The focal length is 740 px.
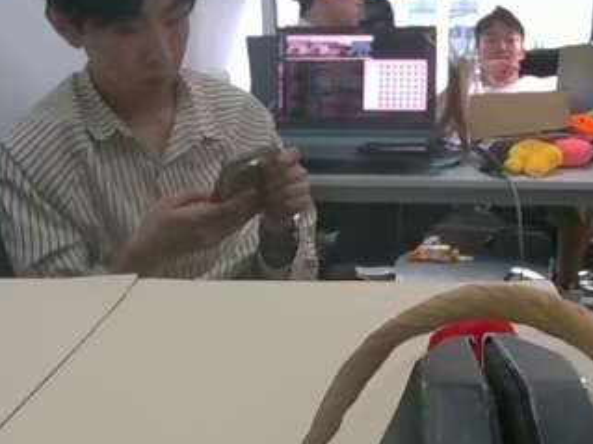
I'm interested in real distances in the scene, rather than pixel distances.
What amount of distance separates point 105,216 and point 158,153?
105mm

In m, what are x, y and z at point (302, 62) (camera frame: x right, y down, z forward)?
(0.013, -0.267, 1.283)

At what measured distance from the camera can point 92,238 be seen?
0.967 metres

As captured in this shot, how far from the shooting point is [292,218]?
0.897m

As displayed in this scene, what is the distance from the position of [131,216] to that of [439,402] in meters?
0.931

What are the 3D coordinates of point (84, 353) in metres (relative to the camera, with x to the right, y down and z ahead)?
(-0.171, 0.109, 0.620)

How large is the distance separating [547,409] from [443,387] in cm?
1.2

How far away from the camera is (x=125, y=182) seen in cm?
97.7

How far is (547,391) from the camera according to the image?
0.227 ft

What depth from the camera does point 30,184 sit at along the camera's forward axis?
947 mm

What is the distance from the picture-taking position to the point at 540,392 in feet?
0.226

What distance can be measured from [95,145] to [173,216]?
15.1 cm

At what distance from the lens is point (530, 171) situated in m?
1.102

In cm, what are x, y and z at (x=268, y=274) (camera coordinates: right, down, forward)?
(-3.5, 7.0, 98.2)

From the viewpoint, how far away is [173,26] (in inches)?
37.02

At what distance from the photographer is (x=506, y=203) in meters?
1.115
